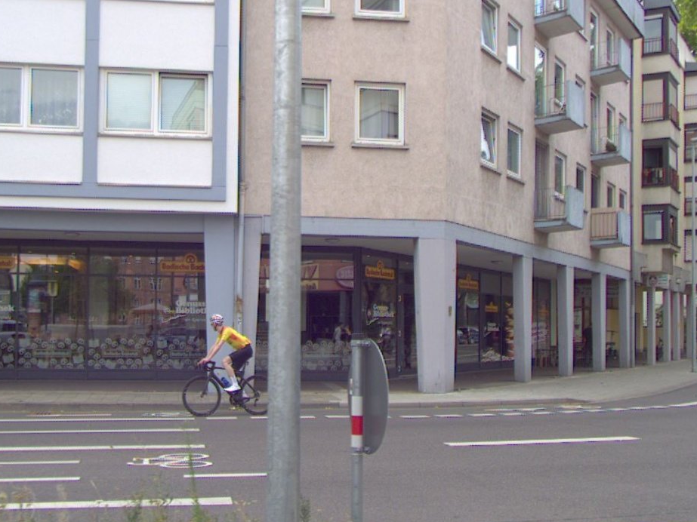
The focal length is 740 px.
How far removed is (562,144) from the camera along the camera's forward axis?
2481 cm

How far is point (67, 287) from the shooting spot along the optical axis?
946 inches

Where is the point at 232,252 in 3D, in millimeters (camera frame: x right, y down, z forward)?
(-2531, -185, 16032)

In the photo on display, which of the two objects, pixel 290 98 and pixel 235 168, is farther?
pixel 235 168

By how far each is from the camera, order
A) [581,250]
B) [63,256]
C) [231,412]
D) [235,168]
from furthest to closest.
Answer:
[581,250], [63,256], [235,168], [231,412]

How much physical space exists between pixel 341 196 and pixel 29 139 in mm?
6760

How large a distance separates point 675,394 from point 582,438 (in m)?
9.88

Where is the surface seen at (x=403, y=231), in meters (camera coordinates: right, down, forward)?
(1.18, -0.62, 17.03)

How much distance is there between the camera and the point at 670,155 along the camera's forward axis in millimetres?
34267

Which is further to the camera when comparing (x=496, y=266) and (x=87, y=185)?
(x=496, y=266)

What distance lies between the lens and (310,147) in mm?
16632

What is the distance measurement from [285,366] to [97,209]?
506 inches

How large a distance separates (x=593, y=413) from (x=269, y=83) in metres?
10.7

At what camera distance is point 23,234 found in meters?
17.8

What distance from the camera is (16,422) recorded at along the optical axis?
1005 centimetres

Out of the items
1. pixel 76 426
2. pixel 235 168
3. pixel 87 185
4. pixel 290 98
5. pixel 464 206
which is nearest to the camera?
pixel 290 98

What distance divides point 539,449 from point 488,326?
18771 millimetres

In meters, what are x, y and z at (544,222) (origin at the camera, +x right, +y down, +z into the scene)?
(5.39, -1.02, 21.84)

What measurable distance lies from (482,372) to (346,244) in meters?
6.56

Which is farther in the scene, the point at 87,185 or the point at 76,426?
the point at 87,185

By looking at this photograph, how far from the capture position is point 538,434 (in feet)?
33.0

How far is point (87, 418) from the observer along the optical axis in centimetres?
1087

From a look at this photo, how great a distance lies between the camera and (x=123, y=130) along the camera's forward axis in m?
15.2
